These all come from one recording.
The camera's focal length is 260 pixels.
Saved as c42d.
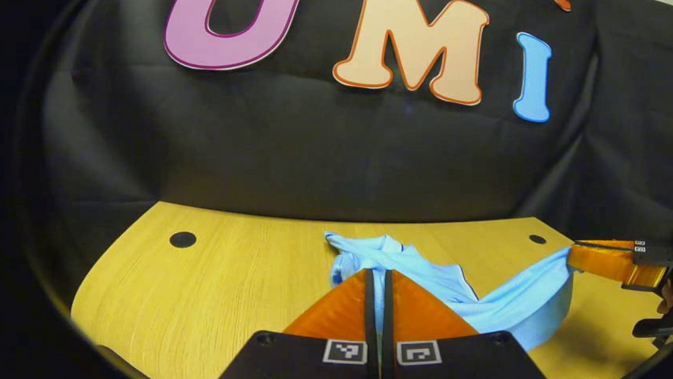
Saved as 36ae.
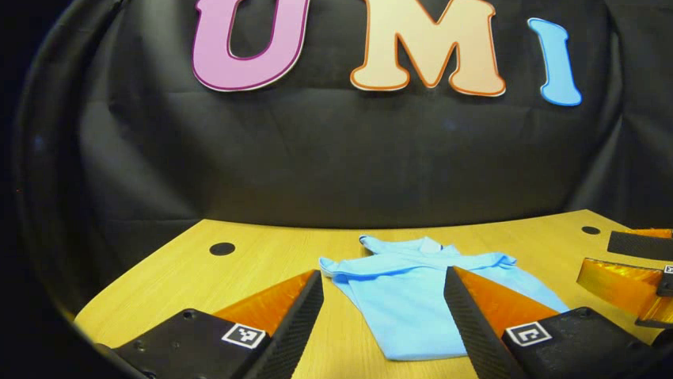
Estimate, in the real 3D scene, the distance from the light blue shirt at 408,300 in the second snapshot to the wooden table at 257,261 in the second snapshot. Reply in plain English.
About 267 mm apart.
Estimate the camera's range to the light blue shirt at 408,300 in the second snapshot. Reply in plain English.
The depth is 301 mm.
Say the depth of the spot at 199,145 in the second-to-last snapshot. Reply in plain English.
443 mm, roughly.
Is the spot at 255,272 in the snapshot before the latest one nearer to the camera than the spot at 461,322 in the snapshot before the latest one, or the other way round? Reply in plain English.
That would be the spot at 461,322 in the snapshot before the latest one.
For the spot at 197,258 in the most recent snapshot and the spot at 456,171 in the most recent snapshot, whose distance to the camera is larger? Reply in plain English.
The spot at 456,171 in the most recent snapshot, it's more distant.
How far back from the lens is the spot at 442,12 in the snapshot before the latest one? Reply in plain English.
370 mm or so.
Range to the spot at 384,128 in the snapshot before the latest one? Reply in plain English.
473 mm or so.
